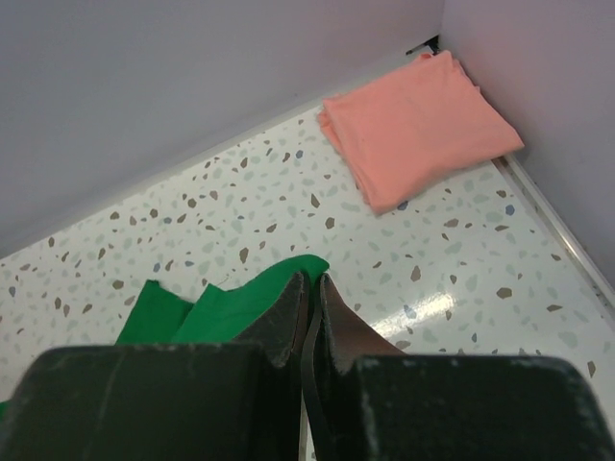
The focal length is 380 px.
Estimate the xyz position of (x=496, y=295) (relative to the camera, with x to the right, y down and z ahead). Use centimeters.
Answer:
(23.6, 7.7, 48.9)

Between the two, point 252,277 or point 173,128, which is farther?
point 173,128

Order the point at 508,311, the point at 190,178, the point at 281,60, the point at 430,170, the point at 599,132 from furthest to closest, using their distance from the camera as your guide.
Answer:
the point at 190,178 > the point at 281,60 > the point at 430,170 > the point at 508,311 > the point at 599,132

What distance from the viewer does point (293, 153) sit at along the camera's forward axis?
62.7 centimetres

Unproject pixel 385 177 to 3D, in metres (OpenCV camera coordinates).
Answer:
(0.102, -0.086, 0.549)

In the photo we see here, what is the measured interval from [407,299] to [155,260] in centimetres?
40.0

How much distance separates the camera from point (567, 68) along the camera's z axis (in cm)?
41.7

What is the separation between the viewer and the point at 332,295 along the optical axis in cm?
11.6

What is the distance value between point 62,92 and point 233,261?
322mm

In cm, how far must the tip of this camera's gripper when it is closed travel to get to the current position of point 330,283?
2.0

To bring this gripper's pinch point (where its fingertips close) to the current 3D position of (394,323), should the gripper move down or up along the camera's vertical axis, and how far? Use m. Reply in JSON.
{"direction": "down", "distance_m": 0.098}

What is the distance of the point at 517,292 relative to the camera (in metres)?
0.485

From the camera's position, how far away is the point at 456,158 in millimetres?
532

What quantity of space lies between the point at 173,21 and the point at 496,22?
0.420 meters

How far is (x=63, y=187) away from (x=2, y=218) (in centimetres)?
12.4

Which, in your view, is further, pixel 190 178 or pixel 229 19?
pixel 190 178

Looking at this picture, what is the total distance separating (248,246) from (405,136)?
288mm

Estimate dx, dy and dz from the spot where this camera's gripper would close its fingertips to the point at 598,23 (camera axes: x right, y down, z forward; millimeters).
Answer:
(275, -223, 212)

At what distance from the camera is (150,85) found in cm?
53.3

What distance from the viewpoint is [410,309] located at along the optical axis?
19.88 inches

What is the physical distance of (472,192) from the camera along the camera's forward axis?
54.2cm

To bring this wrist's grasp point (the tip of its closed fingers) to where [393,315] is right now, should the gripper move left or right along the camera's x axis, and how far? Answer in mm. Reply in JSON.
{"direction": "right", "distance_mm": 106}

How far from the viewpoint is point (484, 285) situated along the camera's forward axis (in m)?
0.496

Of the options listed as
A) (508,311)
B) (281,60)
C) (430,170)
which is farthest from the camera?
(281,60)

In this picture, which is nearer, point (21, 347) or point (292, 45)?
point (292, 45)

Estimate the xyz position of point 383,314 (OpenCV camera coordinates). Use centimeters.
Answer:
(9.3, 10.6, 51.0)

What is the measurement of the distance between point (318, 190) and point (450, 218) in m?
0.201
